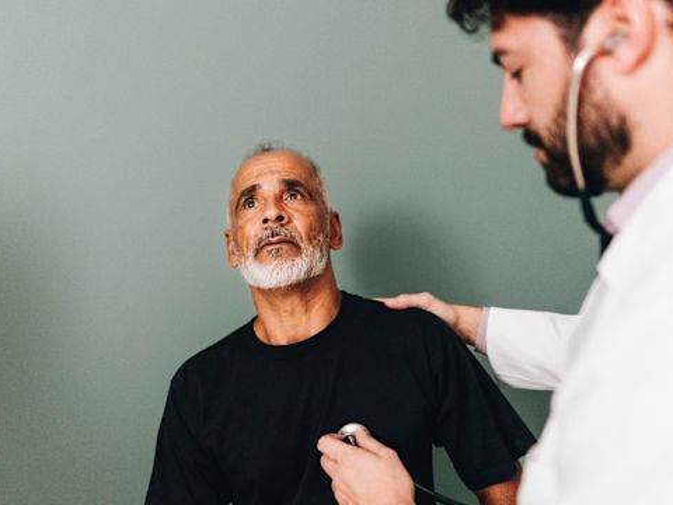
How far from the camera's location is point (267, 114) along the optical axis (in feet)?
5.73

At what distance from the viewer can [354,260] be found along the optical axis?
179cm

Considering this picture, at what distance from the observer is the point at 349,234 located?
1.79 meters

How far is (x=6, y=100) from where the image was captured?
5.20ft

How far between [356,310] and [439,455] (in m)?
0.53

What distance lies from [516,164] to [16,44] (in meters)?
1.16

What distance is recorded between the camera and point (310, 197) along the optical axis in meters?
1.53

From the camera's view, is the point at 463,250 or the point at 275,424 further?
the point at 463,250

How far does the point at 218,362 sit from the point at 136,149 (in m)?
0.51

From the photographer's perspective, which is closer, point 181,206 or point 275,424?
point 275,424

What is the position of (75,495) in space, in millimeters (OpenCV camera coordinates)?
(-540, 503, 1599)

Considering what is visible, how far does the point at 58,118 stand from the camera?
1.62 metres

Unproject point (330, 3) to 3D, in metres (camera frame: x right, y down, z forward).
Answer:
(-0.01, -0.58, 1.80)

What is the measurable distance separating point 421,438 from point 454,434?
0.06 m

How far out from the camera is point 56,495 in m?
1.58

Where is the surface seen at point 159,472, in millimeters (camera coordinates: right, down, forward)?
(-324, 401, 1419)

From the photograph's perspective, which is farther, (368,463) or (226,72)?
(226,72)

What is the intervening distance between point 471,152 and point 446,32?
0.29 metres

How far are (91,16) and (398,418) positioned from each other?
105 centimetres

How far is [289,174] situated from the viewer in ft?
4.98

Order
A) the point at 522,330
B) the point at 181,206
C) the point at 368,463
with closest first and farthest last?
1. the point at 368,463
2. the point at 522,330
3. the point at 181,206

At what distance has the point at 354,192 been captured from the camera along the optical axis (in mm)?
1789

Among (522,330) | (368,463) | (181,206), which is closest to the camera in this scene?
(368,463)
